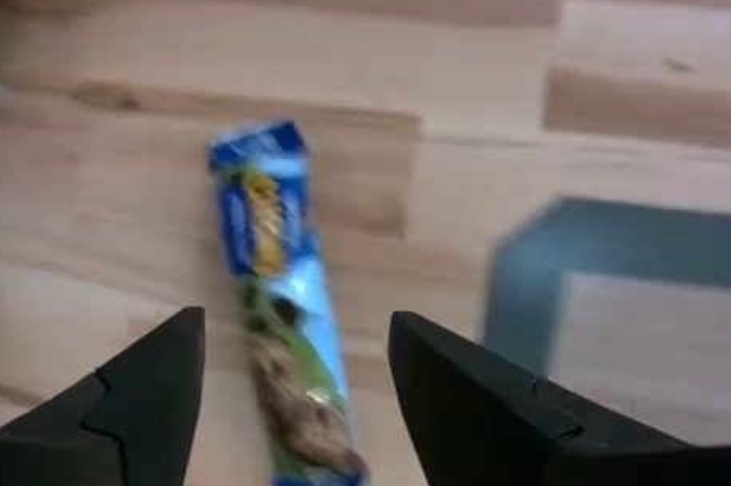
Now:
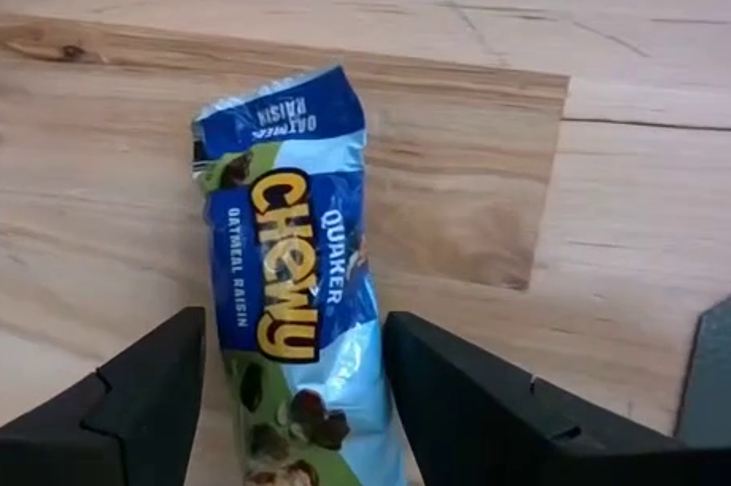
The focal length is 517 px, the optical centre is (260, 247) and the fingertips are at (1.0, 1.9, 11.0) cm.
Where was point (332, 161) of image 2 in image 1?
[292, 171]
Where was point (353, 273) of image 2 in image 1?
[305, 231]
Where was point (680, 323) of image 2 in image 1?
[484, 253]
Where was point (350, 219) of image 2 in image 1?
[302, 203]
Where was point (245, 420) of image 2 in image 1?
[247, 315]
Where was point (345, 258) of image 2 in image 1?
[300, 223]
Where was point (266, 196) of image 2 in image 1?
[255, 191]
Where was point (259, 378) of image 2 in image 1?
[255, 293]
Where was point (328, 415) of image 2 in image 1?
[294, 309]
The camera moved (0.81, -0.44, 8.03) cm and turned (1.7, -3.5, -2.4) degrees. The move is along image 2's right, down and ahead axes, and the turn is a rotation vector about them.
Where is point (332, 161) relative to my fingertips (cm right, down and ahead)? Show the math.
Same point in image 1: (292, 171)
Lens distortion: small
Without the rotation = (292, 171) rotated by (-1.7, 3.5, 2.4) degrees = (327, 188)
Disparity in y = 188 − 161 = 27 px
Pixels from centre = 188 − 247 = -59 px
Depth = (focal length × move down − pixels from centre × move ahead) / disparity = (517 × (-0.44) − (-59) × 8.03) / 27 = (-227.48 − (-473.77)) / 27 = 246.29 / 27 = 9.1 cm
Right of the camera = (x − centre x) × depth / focal length = (332 − 260) × 9.1 / 517 = 1.3 cm
Down from the camera = (y − centre y) × depth / focal length = (161 − 247) × 9.1 / 517 = -1.5 cm
Offset = (right, down, depth) − fingertips = (1.3, -1.5, 9.1) − (1.0, 1.9, 11.0) = (0.3, -3.4, -1.9) cm
Is that point where the fingertips would close? no
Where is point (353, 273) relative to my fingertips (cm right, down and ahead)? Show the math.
Same point in image 1: (305, 231)
Lens distortion: small
Without the rotation = (305, 231) rotated by (-1.7, 3.5, 2.4) degrees = (337, 249)
Disparity in y = 249 − 273 = -24 px
Pixels from centre = 249 − 247 = 2 px
Depth = (focal length × move down − pixels from centre × move ahead) / disparity = (517 × (-0.44) − 2 × 8.03) / (-24) = (-227.48 − 16.06) / (-24) = -243.54 / (-24) = 10.1 cm
Right of the camera = (x − centre x) × depth / focal length = (353 − 260) × 10.1 / 517 = 1.8 cm
Down from the camera = (y − centre y) × depth / focal length = (273 − 247) × 10.1 / 517 = 0.5 cm
Offset = (right, down, depth) − fingertips = (1.8, 0.5, 10.1) − (1.0, 1.9, 11.0) = (0.8, -1.4, -0.9) cm
Is that point where the fingertips would close? maybe
